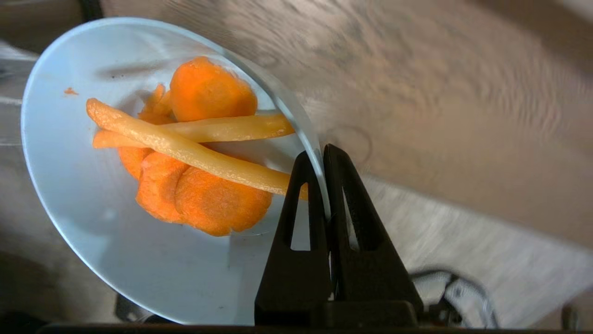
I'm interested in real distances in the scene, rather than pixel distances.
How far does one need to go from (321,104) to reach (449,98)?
30.1cm

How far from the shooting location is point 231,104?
4.86 inches

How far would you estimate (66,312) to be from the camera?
1082mm

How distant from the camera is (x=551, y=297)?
46.52 inches

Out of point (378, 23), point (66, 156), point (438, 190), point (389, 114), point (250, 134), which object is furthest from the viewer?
point (438, 190)

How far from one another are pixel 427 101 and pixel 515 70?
0.199 meters

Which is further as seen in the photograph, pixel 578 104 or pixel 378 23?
pixel 578 104

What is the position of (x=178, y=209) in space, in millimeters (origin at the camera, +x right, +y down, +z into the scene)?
(-55, 19, 138)

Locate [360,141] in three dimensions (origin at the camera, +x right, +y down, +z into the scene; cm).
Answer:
(15.9, -6.8, 74.8)

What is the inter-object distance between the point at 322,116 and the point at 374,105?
123 mm

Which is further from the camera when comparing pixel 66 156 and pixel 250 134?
pixel 66 156

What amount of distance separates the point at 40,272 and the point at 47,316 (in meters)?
0.260

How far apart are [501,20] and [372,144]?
0.363 metres

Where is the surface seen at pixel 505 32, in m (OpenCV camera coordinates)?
(0.435, -0.283, 0.615)

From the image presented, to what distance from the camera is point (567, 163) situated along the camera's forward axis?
2.715 ft

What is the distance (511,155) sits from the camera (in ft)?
2.637

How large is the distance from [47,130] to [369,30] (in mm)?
589

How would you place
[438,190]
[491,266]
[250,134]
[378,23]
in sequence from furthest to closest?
1. [491,266]
2. [438,190]
3. [378,23]
4. [250,134]

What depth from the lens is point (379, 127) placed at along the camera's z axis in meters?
0.730

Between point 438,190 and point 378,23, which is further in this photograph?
point 438,190

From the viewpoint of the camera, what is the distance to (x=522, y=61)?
0.654 metres

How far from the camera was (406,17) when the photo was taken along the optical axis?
58.7 cm

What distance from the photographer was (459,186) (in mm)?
853
